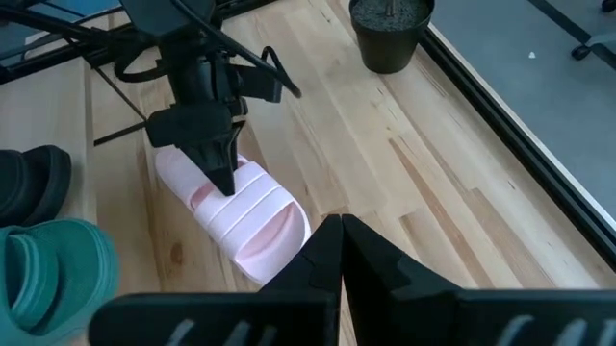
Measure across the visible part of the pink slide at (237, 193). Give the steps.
True span: about 9.1 cm
Endpoints: (203, 226), (263, 170)
Apparent span = sqrt((263 - 203)^2 + (226 - 170)^2) = 82 px
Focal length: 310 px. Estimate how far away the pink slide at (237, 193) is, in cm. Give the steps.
Distance = focal length * true span / apparent span = 310 * 9.1 / 82 = 34.4 cm
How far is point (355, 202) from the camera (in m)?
0.430
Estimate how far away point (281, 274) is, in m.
0.065
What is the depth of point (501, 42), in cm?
175.6
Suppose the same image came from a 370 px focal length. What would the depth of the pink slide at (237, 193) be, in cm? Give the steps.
Distance = focal length * true span / apparent span = 370 * 9.1 / 82 = 41.1 cm
